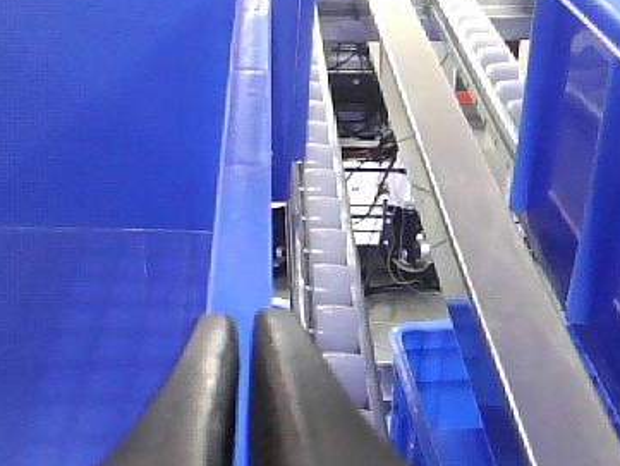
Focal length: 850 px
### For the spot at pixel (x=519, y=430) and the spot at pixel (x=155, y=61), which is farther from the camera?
Comparing the spot at pixel (x=155, y=61) and the spot at pixel (x=519, y=430), the more distant object is the spot at pixel (x=155, y=61).

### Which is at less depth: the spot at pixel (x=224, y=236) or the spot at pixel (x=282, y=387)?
Depth-wise, of the spot at pixel (x=224, y=236) and the spot at pixel (x=282, y=387), the nearer is the spot at pixel (x=282, y=387).

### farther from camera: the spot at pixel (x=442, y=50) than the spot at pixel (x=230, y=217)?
Yes

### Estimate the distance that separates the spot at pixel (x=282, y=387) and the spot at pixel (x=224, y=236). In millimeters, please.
Going straight from the spot at pixel (x=282, y=387) to the spot at pixel (x=224, y=236) covers 128 mm.

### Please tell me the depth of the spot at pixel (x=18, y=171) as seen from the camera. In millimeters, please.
The spot at pixel (x=18, y=171) sits 465 mm from the camera.

